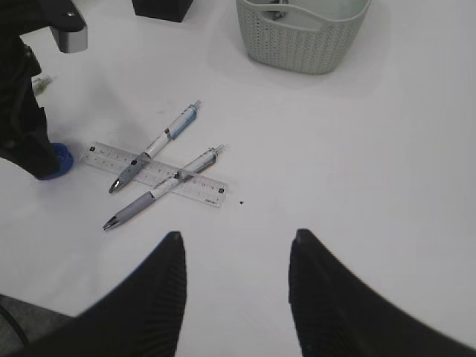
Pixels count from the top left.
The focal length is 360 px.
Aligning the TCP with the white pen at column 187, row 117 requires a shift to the left.
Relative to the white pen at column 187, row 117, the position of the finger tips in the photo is lower.
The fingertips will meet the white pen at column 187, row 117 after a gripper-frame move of 51 mm to the left, 53 mm down and 313 mm forward.
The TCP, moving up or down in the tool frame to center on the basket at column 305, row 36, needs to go 34 mm up.
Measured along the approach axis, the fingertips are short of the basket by 330 mm.
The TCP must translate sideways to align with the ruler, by 27 mm to the left.
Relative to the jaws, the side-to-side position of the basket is 84 mm to the right.
